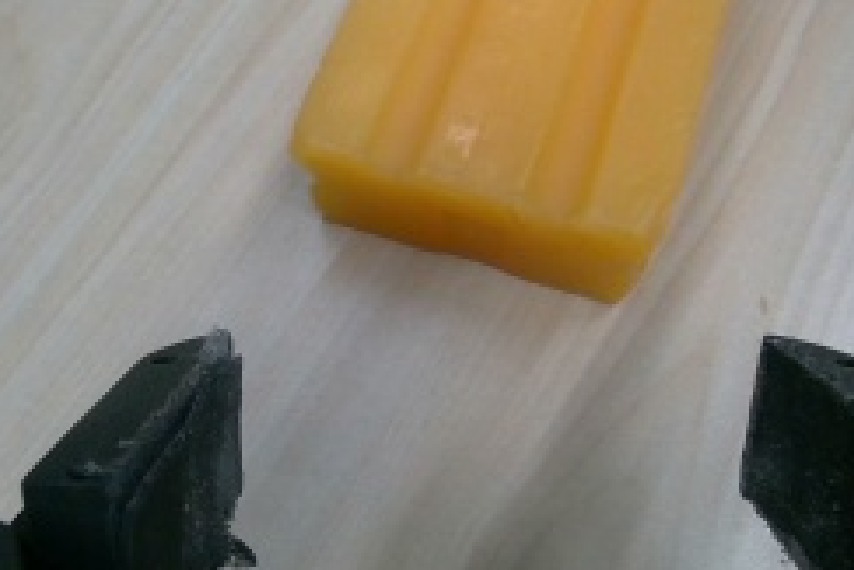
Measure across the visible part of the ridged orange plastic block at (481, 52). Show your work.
Physical size ~ 7.0 cm
Edge pixels: (346, 13), (699, 117)
Apparent size = sqrt((699 - 346)**2 + (117 - 13)**2) = 368 px
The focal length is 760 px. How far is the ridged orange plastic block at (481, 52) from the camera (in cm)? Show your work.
Depth = focal length * physical size / apparent size = 760 * 7.0 / 368 = 14.5 cm
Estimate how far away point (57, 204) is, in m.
0.172
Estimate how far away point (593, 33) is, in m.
0.143
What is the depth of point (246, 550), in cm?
14.5
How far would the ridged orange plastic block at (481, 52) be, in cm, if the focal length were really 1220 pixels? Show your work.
Depth = focal length * physical size / apparent size = 1220 * 7.0 / 368 = 23.2 cm
